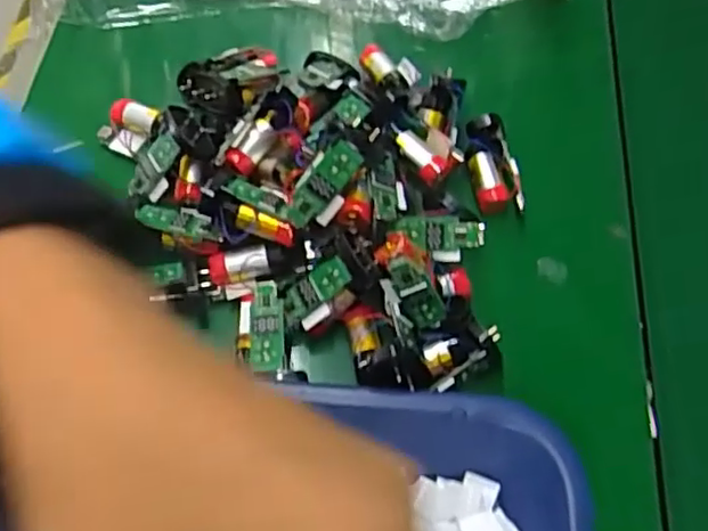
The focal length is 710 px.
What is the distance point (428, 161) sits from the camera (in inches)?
13.77

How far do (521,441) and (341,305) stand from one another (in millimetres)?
99

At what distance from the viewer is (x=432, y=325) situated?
321mm

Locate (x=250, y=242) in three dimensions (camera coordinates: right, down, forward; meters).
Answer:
(-0.050, -0.011, 0.340)

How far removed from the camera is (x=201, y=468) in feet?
0.46

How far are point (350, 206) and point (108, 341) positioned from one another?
17.6 cm

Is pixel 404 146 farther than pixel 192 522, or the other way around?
pixel 404 146

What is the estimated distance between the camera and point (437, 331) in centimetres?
32.3

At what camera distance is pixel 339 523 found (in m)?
0.13

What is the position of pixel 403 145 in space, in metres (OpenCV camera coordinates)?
(0.025, -0.060, 0.354)

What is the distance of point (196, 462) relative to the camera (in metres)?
0.14

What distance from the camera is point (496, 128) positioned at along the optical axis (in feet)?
1.21

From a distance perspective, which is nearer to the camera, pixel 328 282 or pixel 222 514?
pixel 222 514

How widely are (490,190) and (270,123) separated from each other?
117mm

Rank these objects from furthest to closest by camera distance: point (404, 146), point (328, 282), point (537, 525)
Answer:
point (404, 146) > point (328, 282) > point (537, 525)

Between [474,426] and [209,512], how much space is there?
176 mm

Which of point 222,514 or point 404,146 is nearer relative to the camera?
point 222,514

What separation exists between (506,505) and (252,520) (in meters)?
0.19

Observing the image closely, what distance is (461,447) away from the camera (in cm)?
30.0

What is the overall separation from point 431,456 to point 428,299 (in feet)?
0.22

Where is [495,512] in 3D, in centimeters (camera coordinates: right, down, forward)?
(6.0, 10.4, 29.9)

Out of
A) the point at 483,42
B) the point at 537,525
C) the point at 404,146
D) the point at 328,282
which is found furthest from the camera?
the point at 483,42

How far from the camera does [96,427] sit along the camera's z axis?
14.7 cm
